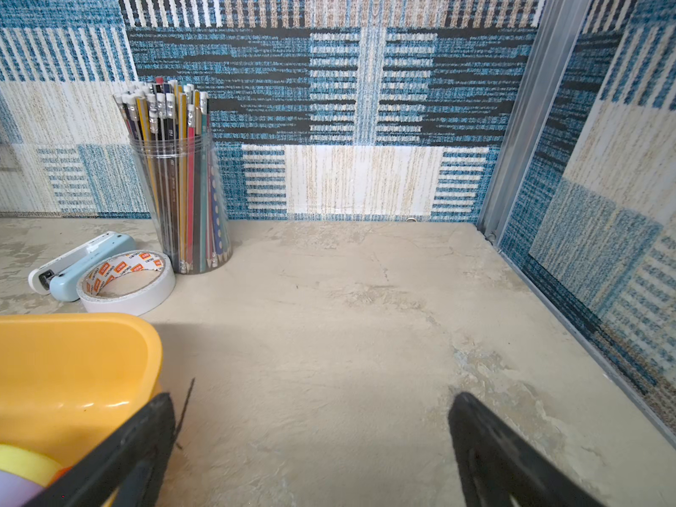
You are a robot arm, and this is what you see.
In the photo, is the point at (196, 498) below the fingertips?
yes

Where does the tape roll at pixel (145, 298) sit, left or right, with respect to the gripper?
left

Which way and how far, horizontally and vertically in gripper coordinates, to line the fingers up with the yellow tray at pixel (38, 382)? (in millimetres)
left 208, then down 90

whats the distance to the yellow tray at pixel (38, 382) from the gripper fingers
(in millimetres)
243

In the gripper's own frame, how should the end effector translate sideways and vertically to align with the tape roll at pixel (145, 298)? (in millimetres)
left 177, then down 85

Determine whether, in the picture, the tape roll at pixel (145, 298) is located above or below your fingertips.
above

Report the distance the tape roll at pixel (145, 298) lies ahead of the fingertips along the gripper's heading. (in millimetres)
181

